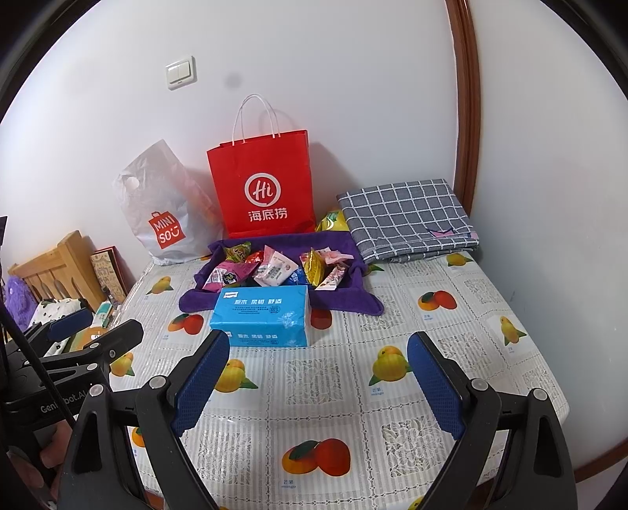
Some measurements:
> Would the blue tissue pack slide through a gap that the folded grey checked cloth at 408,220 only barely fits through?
yes
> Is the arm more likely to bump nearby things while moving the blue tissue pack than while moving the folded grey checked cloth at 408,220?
no
